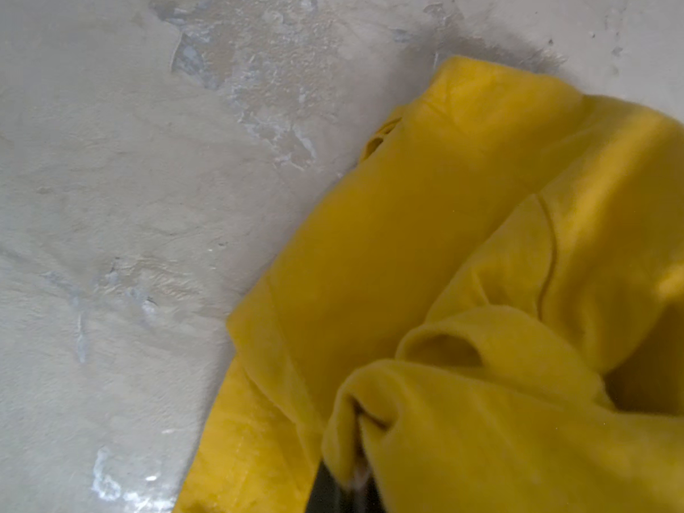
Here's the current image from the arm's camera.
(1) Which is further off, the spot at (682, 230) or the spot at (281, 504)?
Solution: The spot at (281, 504) is the farther one.
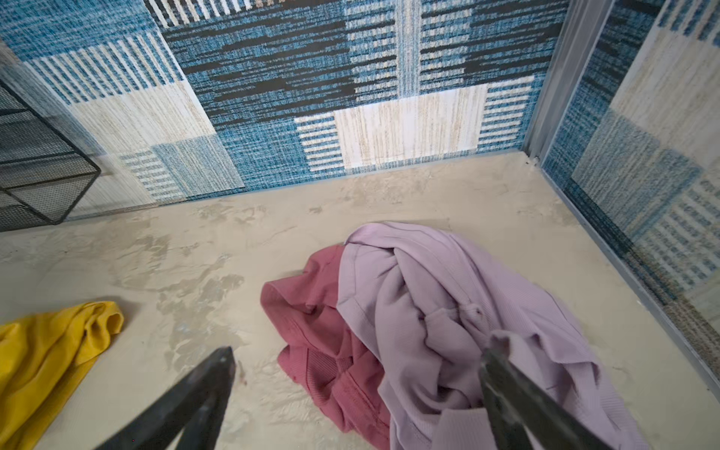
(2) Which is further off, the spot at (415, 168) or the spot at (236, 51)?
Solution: The spot at (415, 168) is the farther one.
